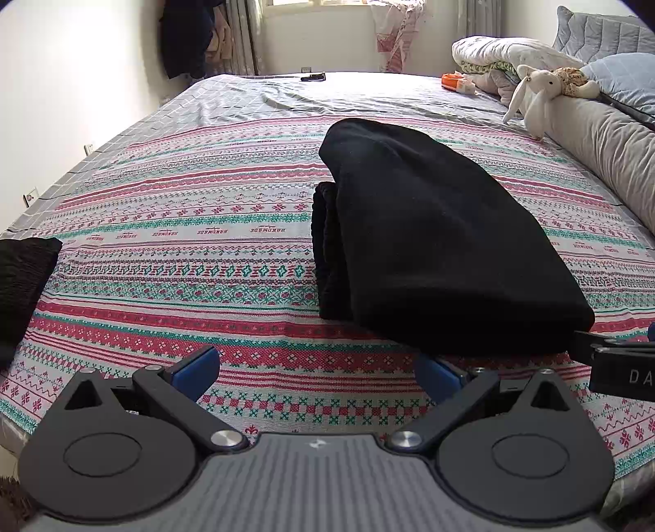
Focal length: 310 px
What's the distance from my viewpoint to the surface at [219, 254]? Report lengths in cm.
31.2 centimetres
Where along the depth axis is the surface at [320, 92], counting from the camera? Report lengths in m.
0.897 metres
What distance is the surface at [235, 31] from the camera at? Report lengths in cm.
170.7 centimetres
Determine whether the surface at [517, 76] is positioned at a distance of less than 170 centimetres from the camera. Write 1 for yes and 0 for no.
1
